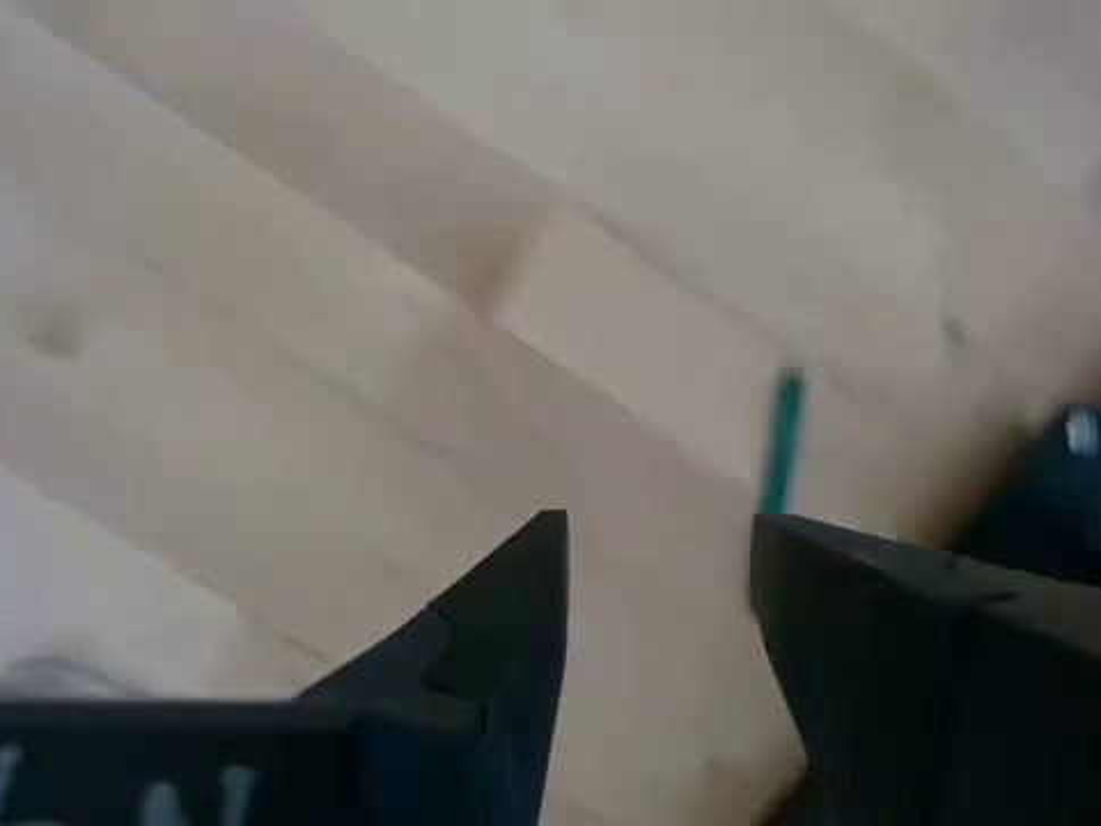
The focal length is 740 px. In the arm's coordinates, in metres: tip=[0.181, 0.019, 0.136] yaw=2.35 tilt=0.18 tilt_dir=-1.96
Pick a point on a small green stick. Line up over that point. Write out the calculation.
Small green stick: pixel (781, 441)
Where the gripper would land: (669, 379)
Error right in the picture ≈ 0.040 m
Error up in the picture ≈ -0.022 m
Picture right, in the arm's axes = (cos(yaw), sin(yaw)) = (cos(2.35), sin(2.35)) = (-0.703, 0.711)
Picture up, in the arm's axes = (-sin(yaw), cos(yaw)) = (-0.711, -0.703)
Move = error right × picture right + error up × picture up = 0.040 × (-0.703, 0.711) + (-0.022) × (-0.711, -0.703) = (-0.012, 0.044) m
Target = tip + move = (0.181, 0.019) + (-0.012, 0.044) = (0.169, 0.063) m
Distance to move = √((-0.012)² + 0.044²) = 0.046 m
Lined up before moving (within 0.02 m)? 0.046 ≥ 0.02, so no
